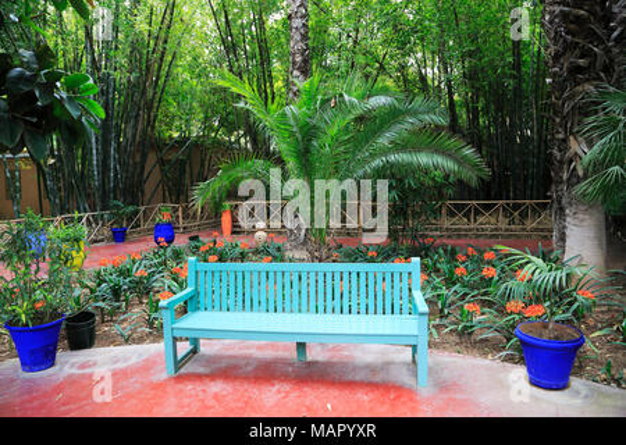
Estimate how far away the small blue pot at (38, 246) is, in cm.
294.6
